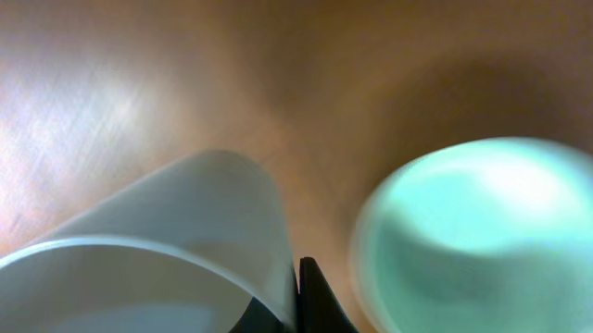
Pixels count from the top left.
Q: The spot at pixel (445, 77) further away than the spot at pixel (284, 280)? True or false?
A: True
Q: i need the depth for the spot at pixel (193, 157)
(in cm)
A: ~22.2 centimeters
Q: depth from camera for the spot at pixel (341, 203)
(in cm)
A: ~20.7 centimeters
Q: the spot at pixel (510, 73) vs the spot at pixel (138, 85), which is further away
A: The spot at pixel (138, 85)
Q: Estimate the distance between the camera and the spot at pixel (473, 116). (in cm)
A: ~18.8 centimeters
